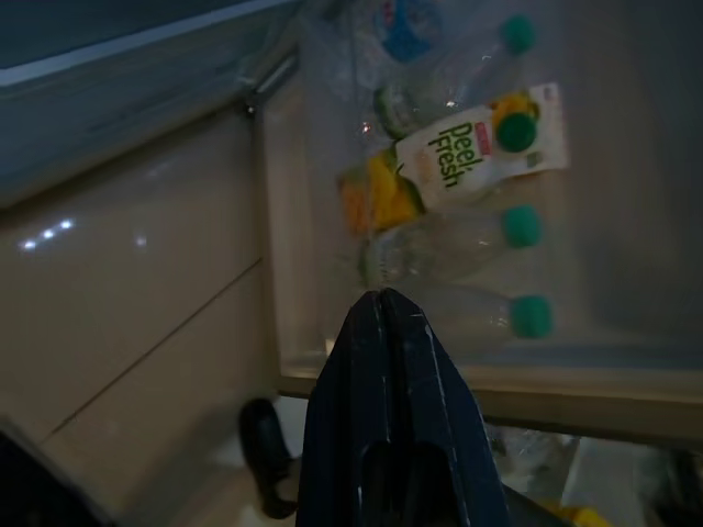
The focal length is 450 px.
Q: Find which of the spot at (482, 163) and the spot at (404, 379) lies farther from the camera.
A: spot at (482, 163)
Q: Find which of the juice carton near (472, 148) and the spot at (134, 381) lies farther from the camera.
A: spot at (134, 381)
Q: Find which of the spot at (432, 425) and the spot at (261, 270) lies farther from the camera.
A: spot at (261, 270)
Q: Find which of the spot at (545, 102) and the spot at (160, 323) lies farther from the camera.
A: spot at (160, 323)
Q: Calculate the distance from the spot at (261, 270) to the juice carton near (472, 148). Answer in metres. Digits only.
A: 0.511
Q: So how far is the spot at (482, 163) from the spot at (404, 379), in metres? Digits only.
A: 0.287
